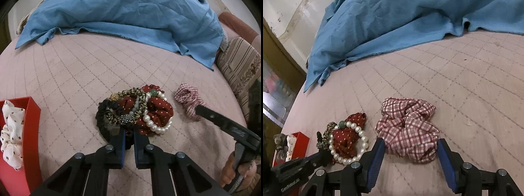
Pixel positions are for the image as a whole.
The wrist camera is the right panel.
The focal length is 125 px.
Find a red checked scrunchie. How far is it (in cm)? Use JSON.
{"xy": [408, 130], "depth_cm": 12.4}
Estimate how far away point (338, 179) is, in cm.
6.4
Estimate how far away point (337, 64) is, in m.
0.444
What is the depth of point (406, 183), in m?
0.119
